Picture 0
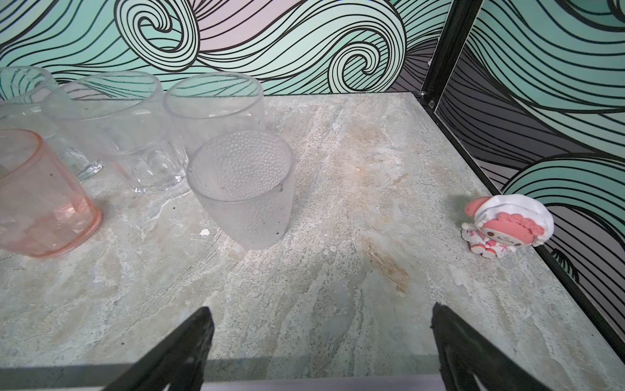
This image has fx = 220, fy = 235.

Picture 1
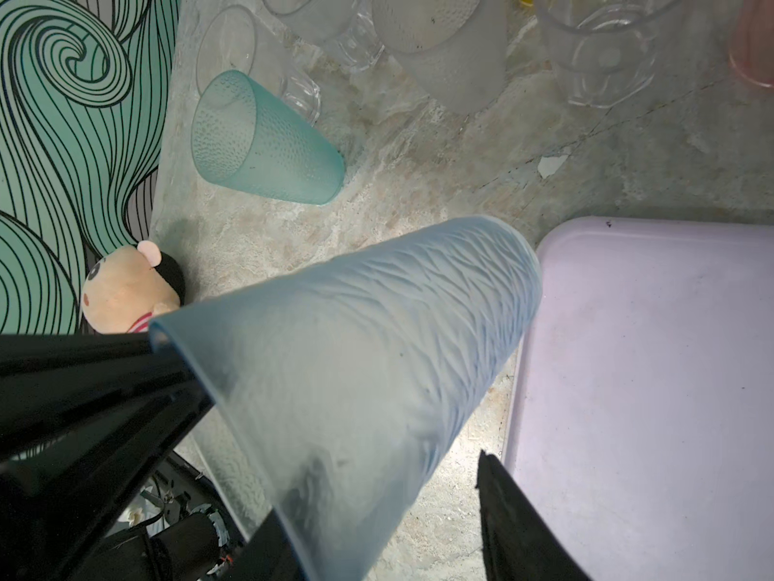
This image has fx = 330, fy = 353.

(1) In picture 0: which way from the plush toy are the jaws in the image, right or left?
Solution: left
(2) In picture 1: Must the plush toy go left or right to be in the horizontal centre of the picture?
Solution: right
